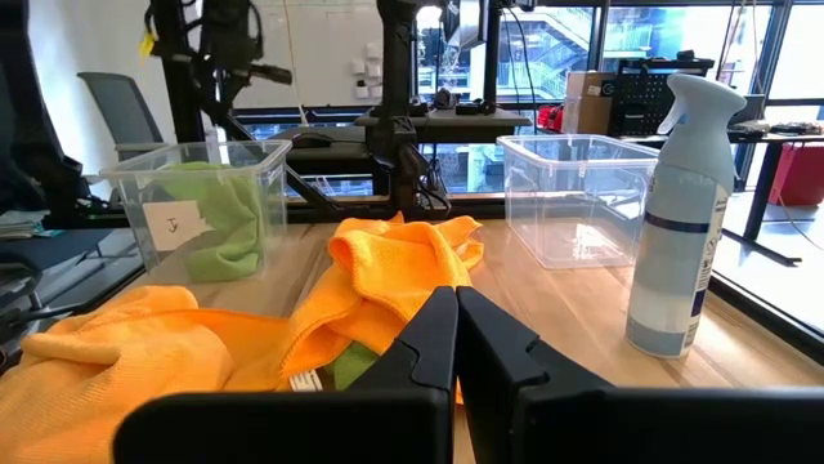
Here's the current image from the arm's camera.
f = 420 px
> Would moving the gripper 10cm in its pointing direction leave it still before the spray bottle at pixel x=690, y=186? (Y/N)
Y.
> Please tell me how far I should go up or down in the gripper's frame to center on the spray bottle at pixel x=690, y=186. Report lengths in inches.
Move the gripper 1.0in down.
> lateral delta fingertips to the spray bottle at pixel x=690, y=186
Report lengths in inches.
8.0in to the right, approximately.
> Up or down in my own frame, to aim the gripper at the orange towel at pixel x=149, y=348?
It's down in the gripper's frame.
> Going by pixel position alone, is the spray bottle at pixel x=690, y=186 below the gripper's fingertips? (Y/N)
N.
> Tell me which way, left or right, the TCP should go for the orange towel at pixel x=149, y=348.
Left, as far as I can tell.
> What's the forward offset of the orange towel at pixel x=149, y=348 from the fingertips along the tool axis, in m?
0.153m forward.
